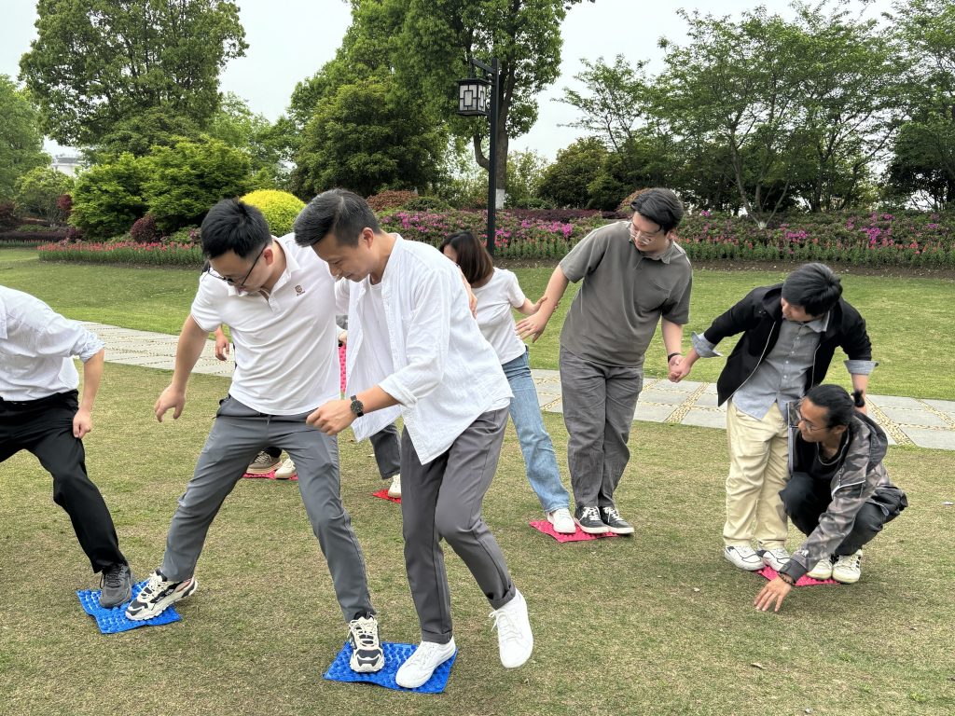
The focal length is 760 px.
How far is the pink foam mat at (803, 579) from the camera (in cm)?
367.8
